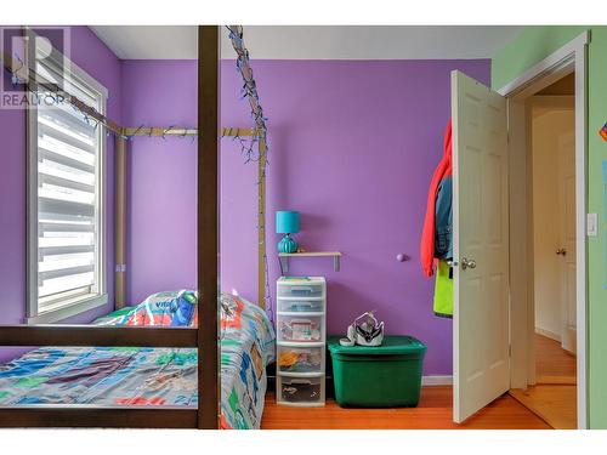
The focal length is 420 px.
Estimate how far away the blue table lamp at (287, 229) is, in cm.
303.3
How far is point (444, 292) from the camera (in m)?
2.60
